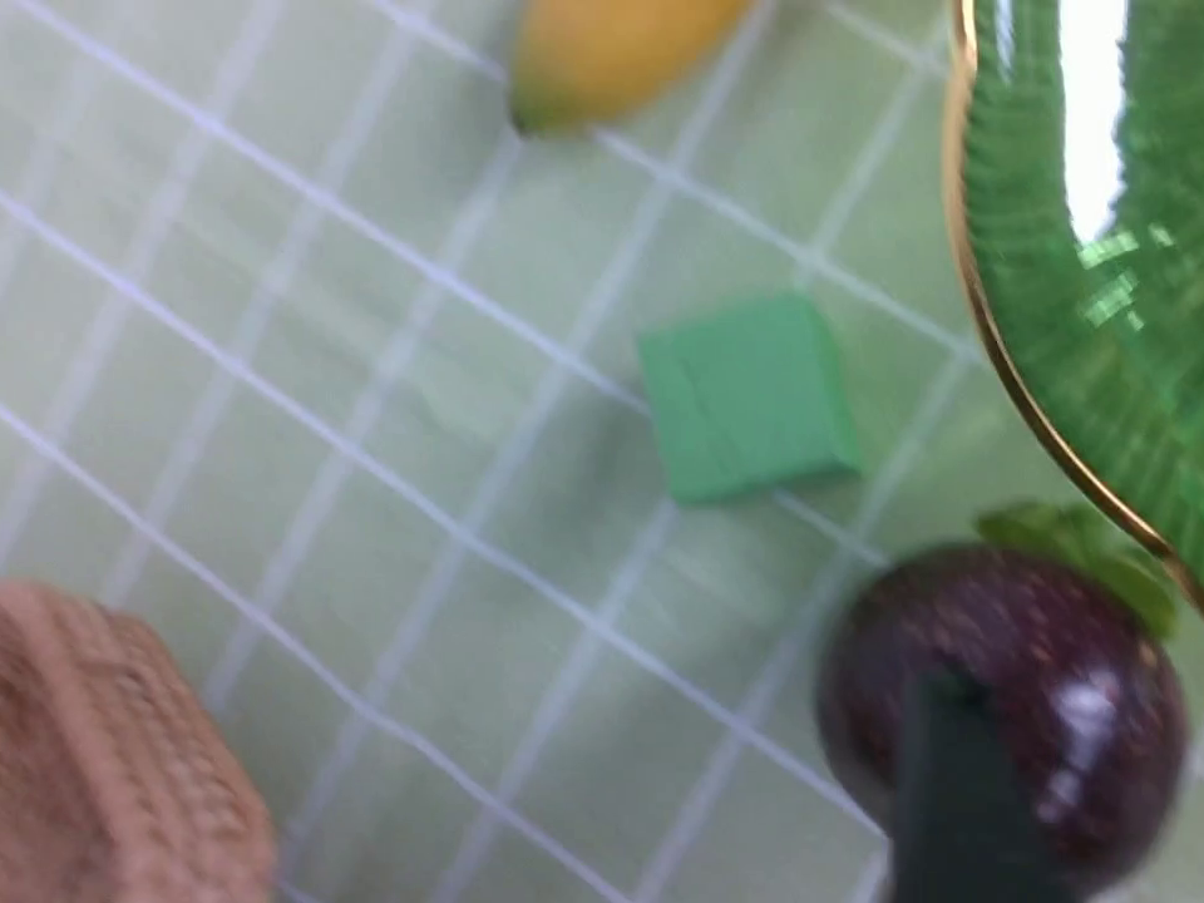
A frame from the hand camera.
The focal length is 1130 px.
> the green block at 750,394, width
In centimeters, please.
About 3.9 centimeters
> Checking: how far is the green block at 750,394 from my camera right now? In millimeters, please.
About 222 millimeters
